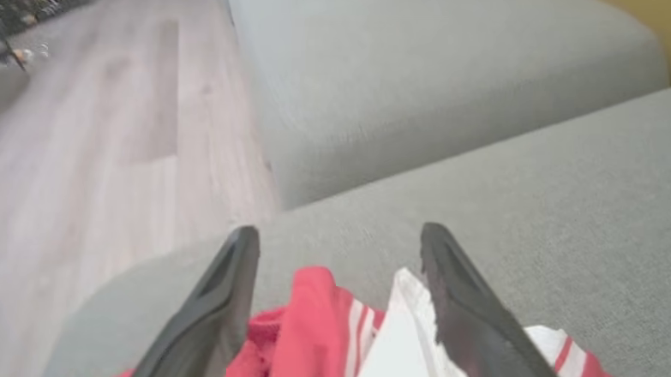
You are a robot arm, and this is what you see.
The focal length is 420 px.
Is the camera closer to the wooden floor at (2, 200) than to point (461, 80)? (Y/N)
N
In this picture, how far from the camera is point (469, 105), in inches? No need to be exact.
The camera is 20 in from point (469, 105).
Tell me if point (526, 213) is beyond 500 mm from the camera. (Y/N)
N
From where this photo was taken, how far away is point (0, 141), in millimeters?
It's roughly 1413 mm from the lens.
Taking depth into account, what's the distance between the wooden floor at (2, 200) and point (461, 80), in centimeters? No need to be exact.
127 cm
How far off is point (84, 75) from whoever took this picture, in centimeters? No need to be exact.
172 cm, roughly.
